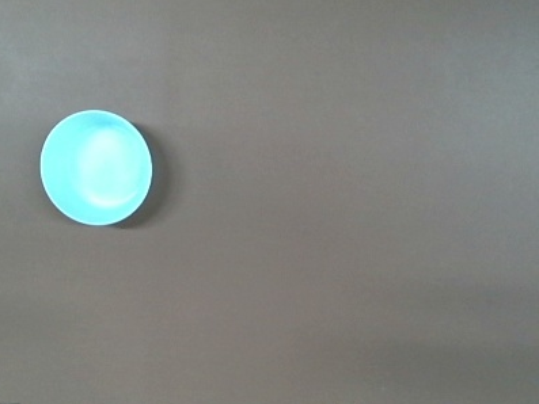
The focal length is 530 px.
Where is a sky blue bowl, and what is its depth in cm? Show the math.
Location: (97, 163)
Opposite edges: (96, 110), (96, 225)
Apparent span = 225 - 110 = 115 px
Physical span ≈ 12.2 cm
Distance from the camera = focal length · physical span / apparent span = 530 · 12.2 / 115 = 56.2 cm
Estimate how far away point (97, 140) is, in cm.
57.7
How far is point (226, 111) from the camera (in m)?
0.57
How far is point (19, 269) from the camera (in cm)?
61.5
